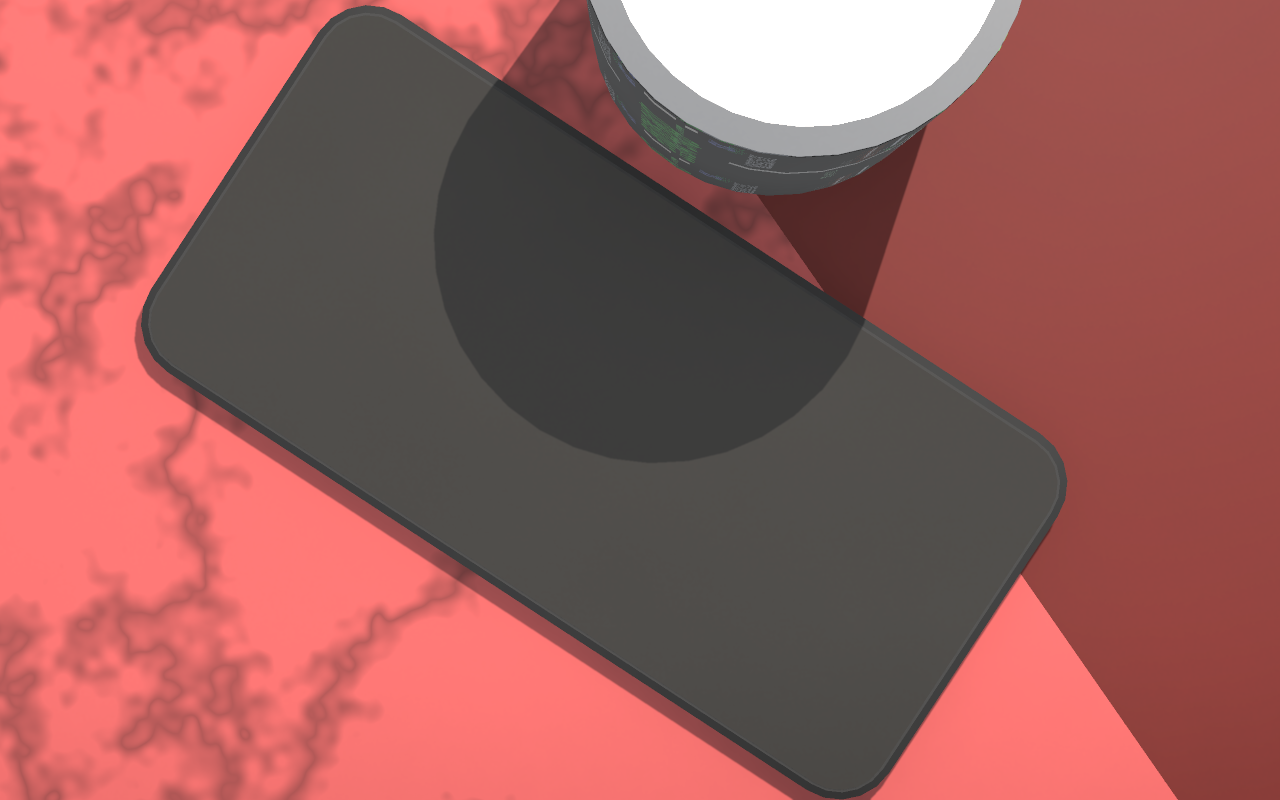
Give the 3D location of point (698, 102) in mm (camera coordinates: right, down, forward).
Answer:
(8, -43, 459)

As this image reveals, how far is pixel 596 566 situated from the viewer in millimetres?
573

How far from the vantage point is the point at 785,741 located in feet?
1.883

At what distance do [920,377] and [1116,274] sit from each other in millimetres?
42

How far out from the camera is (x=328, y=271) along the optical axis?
1.878ft

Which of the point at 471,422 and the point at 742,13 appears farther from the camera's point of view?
the point at 471,422

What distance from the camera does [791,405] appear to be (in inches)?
22.55

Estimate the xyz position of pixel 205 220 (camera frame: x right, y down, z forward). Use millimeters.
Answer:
(-78, -32, 573)

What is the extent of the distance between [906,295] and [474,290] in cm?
7.9

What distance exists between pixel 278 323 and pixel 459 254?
35 millimetres

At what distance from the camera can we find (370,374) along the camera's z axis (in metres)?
0.573

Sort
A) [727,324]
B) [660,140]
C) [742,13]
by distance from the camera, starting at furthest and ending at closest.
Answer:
[727,324] → [660,140] → [742,13]

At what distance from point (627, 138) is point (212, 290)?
0.080m

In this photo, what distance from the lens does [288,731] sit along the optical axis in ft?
1.910

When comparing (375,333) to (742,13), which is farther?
(375,333)

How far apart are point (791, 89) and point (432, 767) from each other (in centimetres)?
17.7

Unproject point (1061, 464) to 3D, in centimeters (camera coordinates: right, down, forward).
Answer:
(7.6, 1.2, 57.4)

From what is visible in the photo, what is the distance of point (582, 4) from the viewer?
0.580 metres

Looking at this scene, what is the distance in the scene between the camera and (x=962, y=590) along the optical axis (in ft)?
1.881

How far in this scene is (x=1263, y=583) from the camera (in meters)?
0.582

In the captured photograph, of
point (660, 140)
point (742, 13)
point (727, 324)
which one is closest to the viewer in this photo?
point (742, 13)

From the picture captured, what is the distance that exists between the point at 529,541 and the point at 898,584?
0.067 m

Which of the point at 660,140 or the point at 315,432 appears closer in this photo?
the point at 660,140
